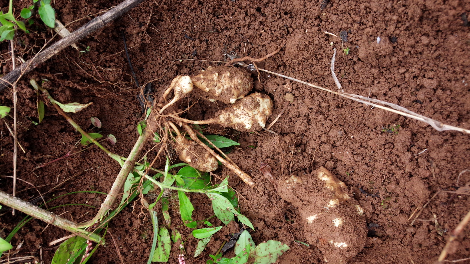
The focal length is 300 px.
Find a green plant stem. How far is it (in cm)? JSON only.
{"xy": [120, 179], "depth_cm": 33.7}
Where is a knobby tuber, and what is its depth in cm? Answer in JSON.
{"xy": [241, 114], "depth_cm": 33.6}
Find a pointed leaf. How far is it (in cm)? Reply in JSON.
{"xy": [219, 141], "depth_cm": 36.5}
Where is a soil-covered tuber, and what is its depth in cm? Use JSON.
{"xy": [223, 83], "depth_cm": 32.8}
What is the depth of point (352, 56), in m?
0.309
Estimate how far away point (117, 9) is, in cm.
31.2
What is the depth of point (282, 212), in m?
0.342
